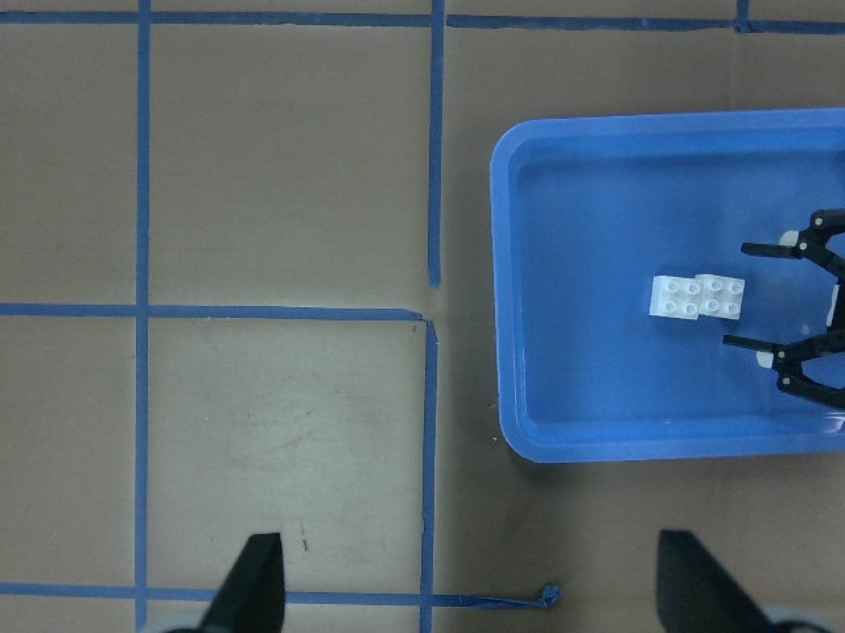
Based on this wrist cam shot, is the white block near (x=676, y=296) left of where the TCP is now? no
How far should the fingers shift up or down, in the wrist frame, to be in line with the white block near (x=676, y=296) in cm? Around 4.1 cm up, I think.
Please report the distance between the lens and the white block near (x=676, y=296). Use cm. I'd say 48.1 cm.
